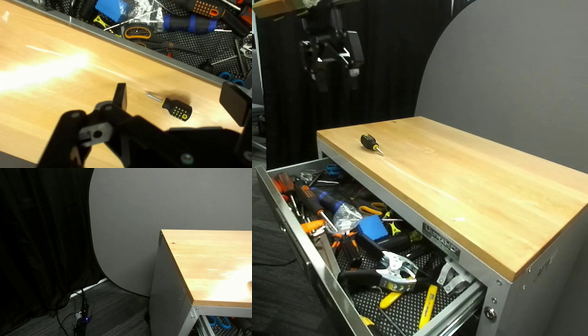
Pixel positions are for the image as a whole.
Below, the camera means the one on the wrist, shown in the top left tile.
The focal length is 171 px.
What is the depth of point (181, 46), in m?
0.432
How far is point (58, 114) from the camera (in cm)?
41.7
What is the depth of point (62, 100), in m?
0.397
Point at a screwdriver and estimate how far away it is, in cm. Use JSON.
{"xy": [178, 108], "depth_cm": 33.3}
